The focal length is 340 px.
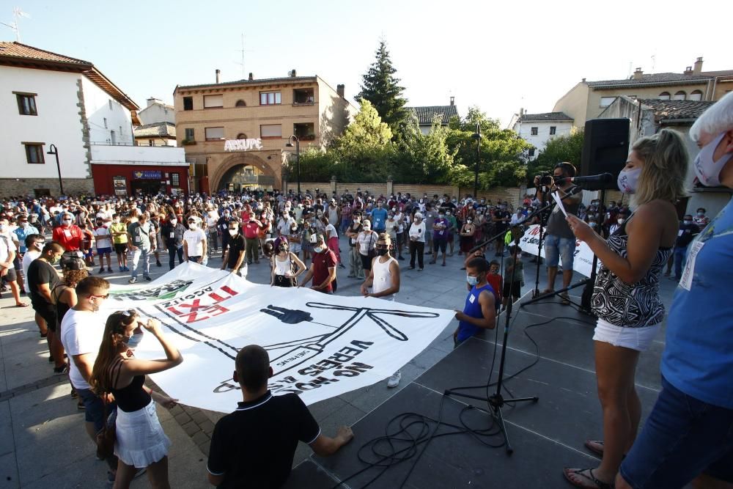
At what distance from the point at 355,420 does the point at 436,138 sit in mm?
26354

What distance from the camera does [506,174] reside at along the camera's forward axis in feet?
88.9

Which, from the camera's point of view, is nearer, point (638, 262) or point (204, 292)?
point (638, 262)

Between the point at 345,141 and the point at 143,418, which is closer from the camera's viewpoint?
the point at 143,418

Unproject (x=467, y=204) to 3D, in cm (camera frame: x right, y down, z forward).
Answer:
(521, -209, 1778)

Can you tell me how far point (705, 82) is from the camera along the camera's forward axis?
33312 mm

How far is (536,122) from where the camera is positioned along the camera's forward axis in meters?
42.8

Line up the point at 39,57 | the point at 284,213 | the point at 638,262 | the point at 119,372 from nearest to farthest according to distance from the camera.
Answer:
1. the point at 638,262
2. the point at 119,372
3. the point at 284,213
4. the point at 39,57

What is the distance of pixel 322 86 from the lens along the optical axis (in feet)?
113

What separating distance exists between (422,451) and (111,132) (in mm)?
41246

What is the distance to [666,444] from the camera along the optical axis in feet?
4.85

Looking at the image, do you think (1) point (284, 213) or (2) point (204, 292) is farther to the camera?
(1) point (284, 213)

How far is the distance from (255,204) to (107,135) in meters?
24.3

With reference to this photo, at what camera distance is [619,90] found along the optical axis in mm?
36469

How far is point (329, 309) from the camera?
443 centimetres

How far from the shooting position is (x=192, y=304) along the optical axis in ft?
16.8

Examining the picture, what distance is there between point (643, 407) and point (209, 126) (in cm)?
4051

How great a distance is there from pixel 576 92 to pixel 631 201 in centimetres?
4837

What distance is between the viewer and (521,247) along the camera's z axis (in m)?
10.4

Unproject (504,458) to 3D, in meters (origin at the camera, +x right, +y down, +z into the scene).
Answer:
(1.02, 1.58, 2.54)

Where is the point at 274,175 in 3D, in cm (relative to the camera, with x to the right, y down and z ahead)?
(-902, -675, 3369)

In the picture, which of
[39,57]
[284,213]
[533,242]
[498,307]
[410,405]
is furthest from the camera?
[39,57]

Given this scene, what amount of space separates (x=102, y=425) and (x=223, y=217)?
30.7ft
